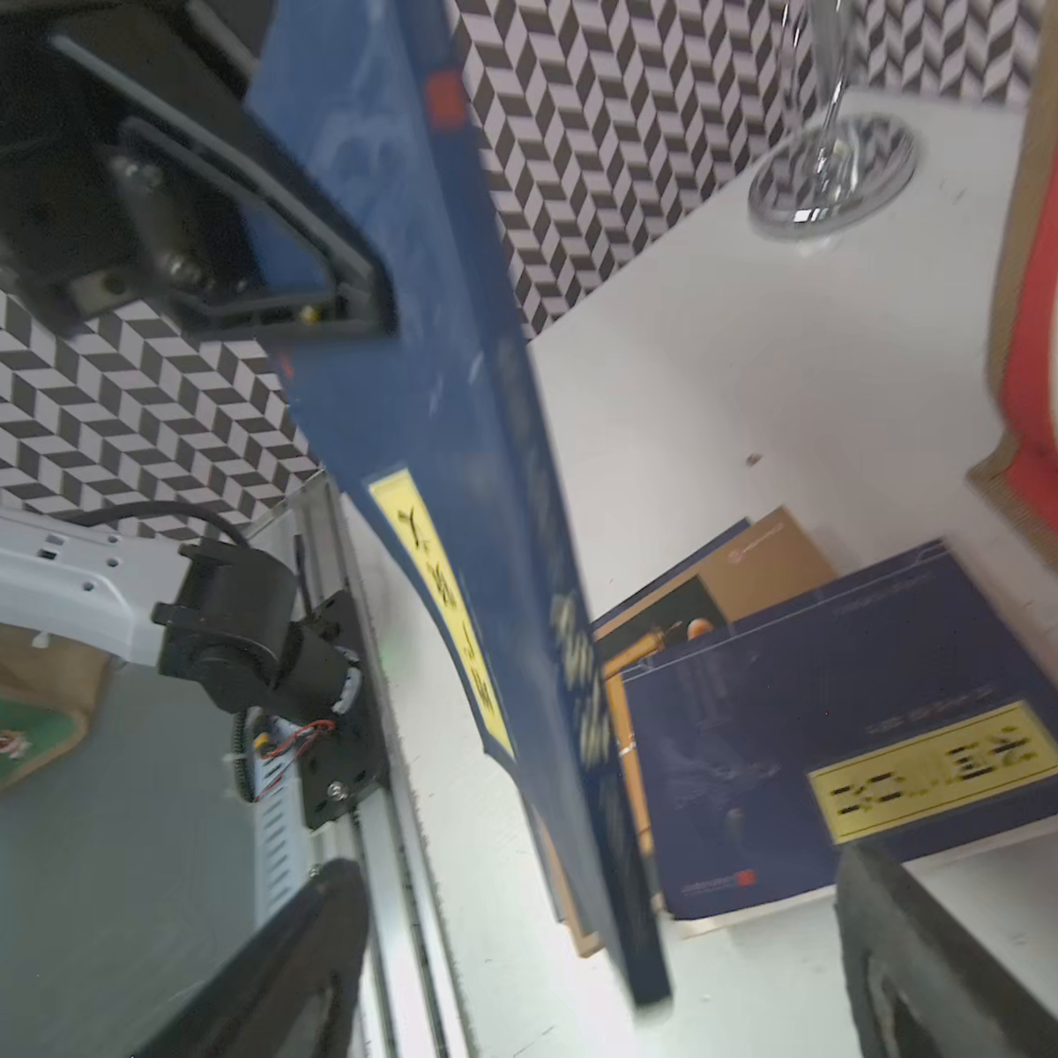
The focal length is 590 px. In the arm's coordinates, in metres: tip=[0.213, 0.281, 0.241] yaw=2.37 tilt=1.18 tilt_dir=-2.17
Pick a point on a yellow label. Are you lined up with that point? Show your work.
Yellow label: at (987, 755)
Going straight down, the gripper lands at: (764, 1000)
Error right in the picture ~ 0.108 m
Error up in the picture ~ 0.071 m
Picture right, in the arm's axes = (cos(yaw), sin(yaw)) = (cos(2.37), sin(2.37)) = (-0.717, 0.697)
Picture up, in the arm's axes = (-sin(yaw), cos(yaw)) = (-0.697, -0.717)
Move = error right * picture right + error up * picture up = 0.108 * (-0.717, 0.697) + 0.071 * (-0.697, -0.717) = (-0.127, 0.024) m
Target = tip + move = (0.213, 0.281) + (-0.127, 0.024) = (0.086, 0.305) m
Distance to move = sqrt((-0.127)**2 + 0.024**2) = 0.129 m
Lined up (within 0.02 m)? 0.129 >= 0.02, so no
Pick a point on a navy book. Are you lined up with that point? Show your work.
Navy book: at (864, 714)
Going straight down, the gripper lands at: (764, 1000)
Error right in the picture ~ 0.071 m
Error up in the picture ~ 0.094 m
Picture right, in the arm's axes = (cos(yaw), sin(yaw)) = (cos(2.37), sin(2.37)) = (-0.717, 0.697)
Picture up, in the arm's axes = (-sin(yaw), cos(yaw)) = (-0.697, -0.717)
Move = error right * picture right + error up * picture up = 0.071 * (-0.717, 0.697) + 0.094 * (-0.697, -0.717) = (-0.116, -0.018) m
Target = tip + move = (0.213, 0.281) + (-0.116, -0.018) = (0.097, 0.263) m
Distance to move = sqrt((-0.116)**2 + (-0.018)**2) = 0.117 m
Lined up (within 0.02 m)? 0.117 >= 0.02, so no
